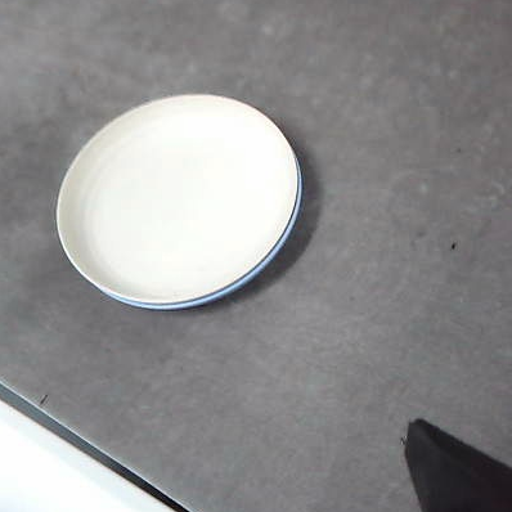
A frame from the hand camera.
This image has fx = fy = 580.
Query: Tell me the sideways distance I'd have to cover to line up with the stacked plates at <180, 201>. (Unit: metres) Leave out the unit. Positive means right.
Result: -0.011
